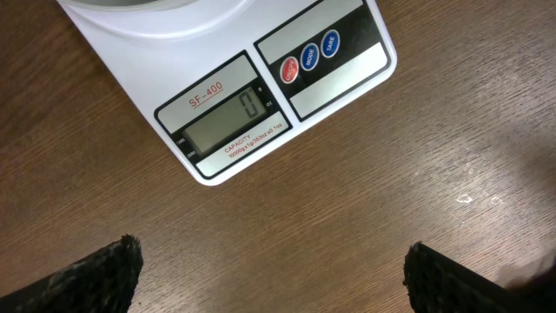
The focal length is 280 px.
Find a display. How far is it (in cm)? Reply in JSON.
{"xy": [241, 111], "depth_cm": 17.7}
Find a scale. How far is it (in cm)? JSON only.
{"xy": [236, 69], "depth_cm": 16.8}
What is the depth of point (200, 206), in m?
0.211
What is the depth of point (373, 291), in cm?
23.7
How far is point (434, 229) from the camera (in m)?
0.225
